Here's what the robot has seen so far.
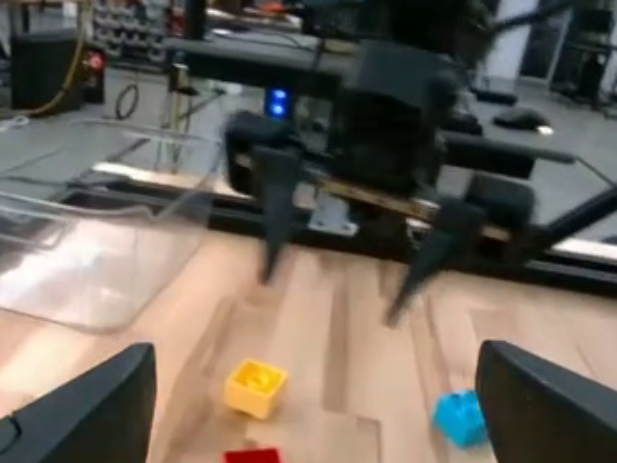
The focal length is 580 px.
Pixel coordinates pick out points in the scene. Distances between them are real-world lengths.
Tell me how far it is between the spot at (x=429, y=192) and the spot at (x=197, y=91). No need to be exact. The segment joining the spot at (x=429, y=192) and the spot at (x=197, y=91) has a length of 0.96 m.
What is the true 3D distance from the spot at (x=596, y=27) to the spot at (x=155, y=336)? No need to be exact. Measured in 3D, the distance from the spot at (x=596, y=27) to the spot at (x=155, y=336) is 5.30 m.
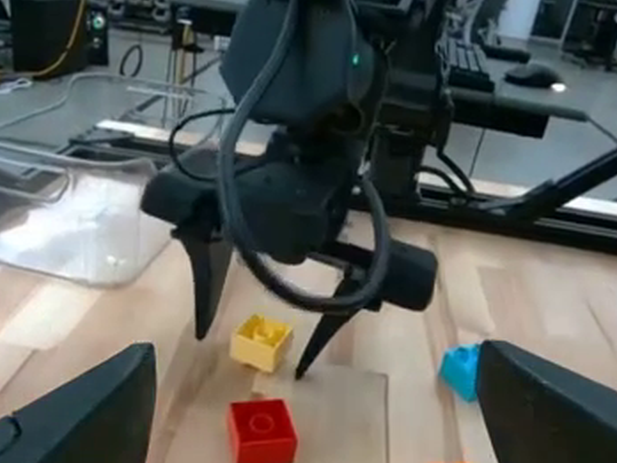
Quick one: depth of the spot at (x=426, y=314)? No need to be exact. The spot at (x=426, y=314) lies at roughly 0.47 m from the camera.
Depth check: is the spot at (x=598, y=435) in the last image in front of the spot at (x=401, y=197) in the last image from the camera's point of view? Yes.
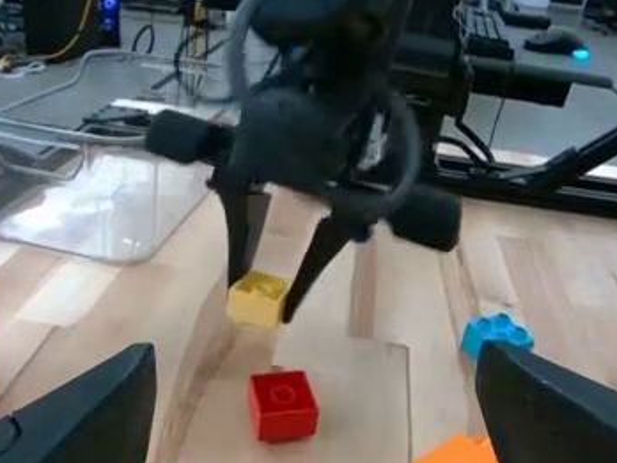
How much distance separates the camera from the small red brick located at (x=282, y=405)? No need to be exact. The range from the camera to the small red brick located at (x=282, y=405) is 0.30 m.
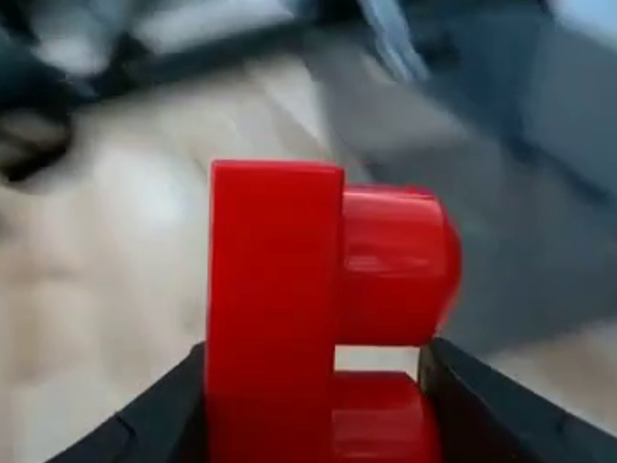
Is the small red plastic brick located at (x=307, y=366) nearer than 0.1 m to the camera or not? Yes.
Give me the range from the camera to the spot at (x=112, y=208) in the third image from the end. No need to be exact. The picture puts the spot at (x=112, y=208) in the third image from the end at a depth of 0.41 m.
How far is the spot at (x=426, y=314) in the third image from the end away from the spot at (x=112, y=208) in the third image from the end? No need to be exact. In the real scene, the spot at (x=426, y=314) in the third image from the end and the spot at (x=112, y=208) in the third image from the end are separated by 0.26 m, point to point.
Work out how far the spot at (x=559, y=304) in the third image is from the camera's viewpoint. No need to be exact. The spot at (x=559, y=304) in the third image appears at a camera distance of 0.46 m.
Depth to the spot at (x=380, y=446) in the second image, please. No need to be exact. The depth of the spot at (x=380, y=446) in the second image is 0.33 m.
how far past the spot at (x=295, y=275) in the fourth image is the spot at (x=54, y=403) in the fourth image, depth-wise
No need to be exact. The spot at (x=54, y=403) in the fourth image is farther from the camera than the spot at (x=295, y=275) in the fourth image by 0.17 m.
